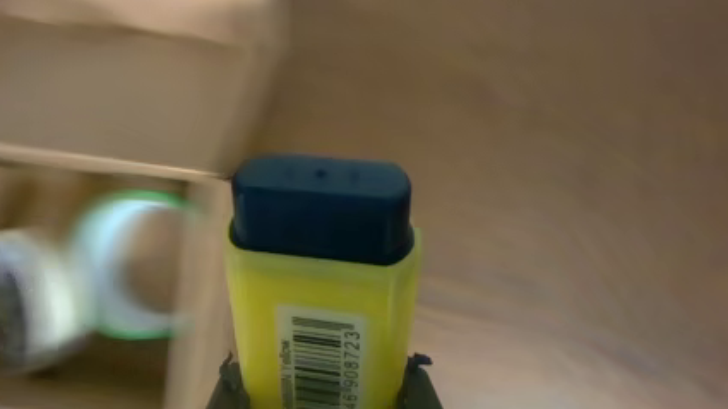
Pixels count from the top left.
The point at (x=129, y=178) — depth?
around 37.8 cm

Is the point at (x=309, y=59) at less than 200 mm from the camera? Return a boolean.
false

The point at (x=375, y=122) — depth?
around 38.5 cm

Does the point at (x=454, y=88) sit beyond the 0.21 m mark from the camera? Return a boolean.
true

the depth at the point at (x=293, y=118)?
around 38.4 cm

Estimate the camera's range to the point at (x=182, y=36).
around 36.7 cm

